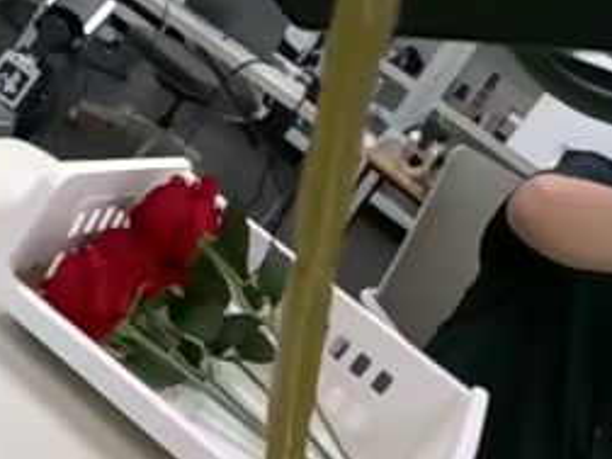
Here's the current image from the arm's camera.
<question>I'd like to know the width of the red flowers. Tell me briefly.</question>
<answer>0.066m, roughly.</answer>
<question>Could you estimate how far the red flowers is from the camera? Tell me briefly.</question>
<answer>0.750m from the camera.</answer>
